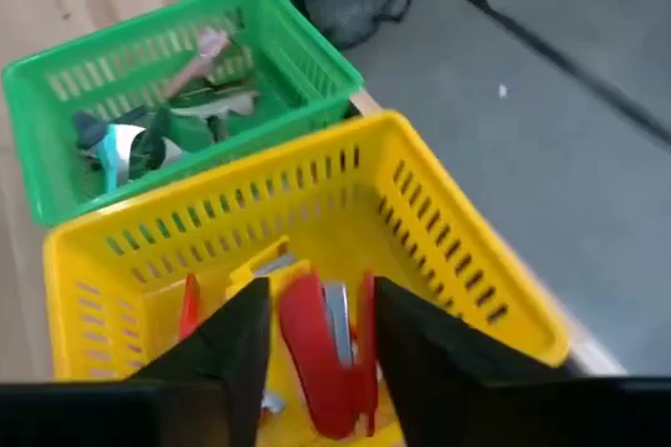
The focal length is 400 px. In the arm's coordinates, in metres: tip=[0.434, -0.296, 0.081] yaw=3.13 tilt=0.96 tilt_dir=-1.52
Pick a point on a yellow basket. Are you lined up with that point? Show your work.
Yellow basket: at (428, 236)
Where the gripper would land if it went straight down: (326, 368)
Error right in the picture: about 0.045 m
Error up in the picture: about 0.048 m
Picture right, in the arm's axes = (cos(yaw), sin(yaw)) = (cos(3.13), sin(3.13)) = (-1.000, 0.012)
Picture up, in the arm's axes = (-sin(yaw), cos(yaw)) = (-0.012, -1.000)
Move = error right * picture right + error up * picture up = 0.045 * (-1.000, 0.012) + 0.048 * (-0.012, -1.000) = (-0.046, -0.047) m
Target = tip + move = (0.434, -0.296) + (-0.046, -0.047) = (0.388, -0.343) m
Distance to move = sqrt((-0.046)^2 + (-0.047)^2) = 0.066 m
Lined up (within 0.02 m)? 0.066 >= 0.02, so no
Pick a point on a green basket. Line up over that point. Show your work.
Green basket: at (292, 62)
Where the gripper would land if it went straight down: (326, 368)
Error right in the picture: about -0.012 m
Error up in the picture: about 0.162 m
Picture right, in the arm's axes = (cos(yaw), sin(yaw)) = (cos(3.13), sin(3.13)) = (-1.000, 0.012)
Picture up, in the arm's axes = (-sin(yaw), cos(yaw)) = (-0.012, -1.000)
Move = error right * picture right + error up * picture up = -0.012 * (-1.000, 0.012) + 0.162 * (-0.012, -1.000) = (0.010, -0.162) m
Target = tip + move = (0.434, -0.296) + (0.010, -0.162) = (0.444, -0.458) m
Distance to move = sqrt(0.010^2 + (-0.162)^2) = 0.162 m
Already lined up (within 0.02 m)? 0.162 >= 0.02, so no
